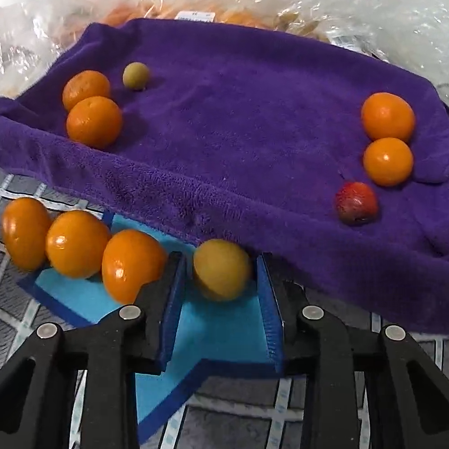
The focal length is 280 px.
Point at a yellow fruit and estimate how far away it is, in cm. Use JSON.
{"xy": [222, 269], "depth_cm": 10.8}
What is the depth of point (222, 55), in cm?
25.4
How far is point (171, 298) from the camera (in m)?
0.09
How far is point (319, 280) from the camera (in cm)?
11.6
